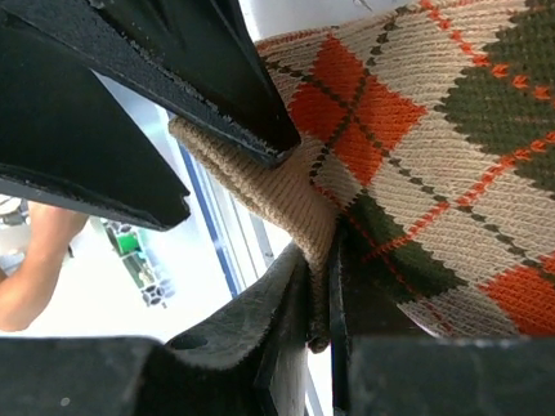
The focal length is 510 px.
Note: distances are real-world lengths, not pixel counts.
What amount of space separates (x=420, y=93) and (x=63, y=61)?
0.094 meters

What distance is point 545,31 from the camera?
2.48 inches

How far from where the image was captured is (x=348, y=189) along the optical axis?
0.129 meters

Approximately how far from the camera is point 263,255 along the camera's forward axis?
0.253 metres

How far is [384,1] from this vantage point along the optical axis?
0.340 feet

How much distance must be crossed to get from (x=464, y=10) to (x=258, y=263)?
0.202 meters

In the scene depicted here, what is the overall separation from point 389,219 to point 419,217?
0.44 inches

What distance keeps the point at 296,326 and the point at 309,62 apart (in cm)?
6.3

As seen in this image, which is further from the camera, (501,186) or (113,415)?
(501,186)

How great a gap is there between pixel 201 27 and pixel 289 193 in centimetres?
4.5

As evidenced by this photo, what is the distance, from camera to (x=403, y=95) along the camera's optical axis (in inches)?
3.79

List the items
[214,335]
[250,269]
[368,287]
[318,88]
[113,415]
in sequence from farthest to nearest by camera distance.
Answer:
1. [250,269]
2. [318,88]
3. [368,287]
4. [214,335]
5. [113,415]

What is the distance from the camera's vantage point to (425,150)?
0.097m

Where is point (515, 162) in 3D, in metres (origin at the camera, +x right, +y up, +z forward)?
(0.038, 0.007, 0.077)

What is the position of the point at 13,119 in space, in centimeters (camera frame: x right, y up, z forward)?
(-5.8, 2.0, 11.8)

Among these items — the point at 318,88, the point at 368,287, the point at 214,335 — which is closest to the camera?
the point at 214,335

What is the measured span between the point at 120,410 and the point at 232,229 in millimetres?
242

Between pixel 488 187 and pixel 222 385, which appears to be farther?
pixel 488 187

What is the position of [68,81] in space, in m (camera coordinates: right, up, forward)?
(-0.053, 0.032, 0.134)

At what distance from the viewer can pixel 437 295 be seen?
11.1 cm

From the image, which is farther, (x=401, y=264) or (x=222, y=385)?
(x=401, y=264)

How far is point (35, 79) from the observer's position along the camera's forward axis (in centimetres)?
12.7

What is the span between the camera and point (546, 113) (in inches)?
2.68
